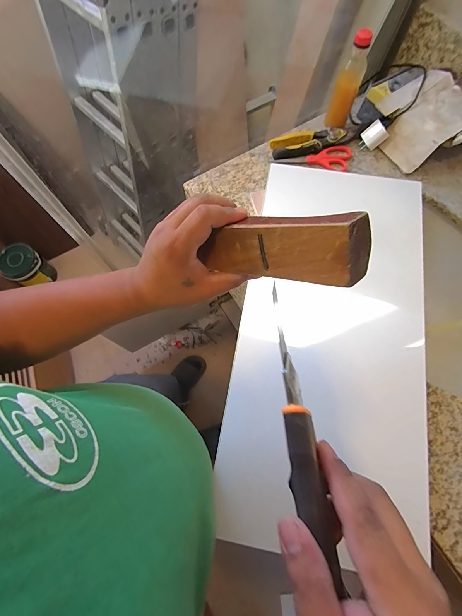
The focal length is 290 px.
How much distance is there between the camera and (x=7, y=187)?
120.3cm

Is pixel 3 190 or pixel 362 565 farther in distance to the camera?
pixel 3 190

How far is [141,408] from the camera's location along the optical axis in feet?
1.072

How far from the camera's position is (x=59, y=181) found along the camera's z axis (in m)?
0.508

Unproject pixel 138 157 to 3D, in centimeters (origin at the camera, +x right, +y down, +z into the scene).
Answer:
(-27.4, -44.5, 85.0)

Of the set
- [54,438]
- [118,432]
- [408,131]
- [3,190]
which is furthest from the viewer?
[3,190]

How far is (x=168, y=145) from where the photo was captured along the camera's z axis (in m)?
0.917

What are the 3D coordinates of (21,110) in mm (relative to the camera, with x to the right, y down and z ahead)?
(-742, -702, 1022)

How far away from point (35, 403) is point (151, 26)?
2.715 feet

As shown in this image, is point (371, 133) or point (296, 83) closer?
point (371, 133)

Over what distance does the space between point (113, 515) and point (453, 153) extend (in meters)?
0.881

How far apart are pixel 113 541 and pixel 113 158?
1.315m

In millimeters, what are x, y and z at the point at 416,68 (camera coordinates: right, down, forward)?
(414, -535, 643)

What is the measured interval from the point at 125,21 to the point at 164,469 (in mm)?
849

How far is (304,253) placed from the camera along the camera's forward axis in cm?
22.4

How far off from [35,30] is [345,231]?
114.9 centimetres

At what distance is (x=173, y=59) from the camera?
0.717 m

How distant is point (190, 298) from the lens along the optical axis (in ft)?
0.969

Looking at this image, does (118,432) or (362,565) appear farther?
(118,432)

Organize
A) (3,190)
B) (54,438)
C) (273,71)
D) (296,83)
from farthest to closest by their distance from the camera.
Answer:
(3,190) > (273,71) > (296,83) > (54,438)

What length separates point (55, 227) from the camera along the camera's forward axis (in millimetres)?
1375

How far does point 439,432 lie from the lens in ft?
1.522

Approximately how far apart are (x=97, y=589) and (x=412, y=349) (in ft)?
1.599
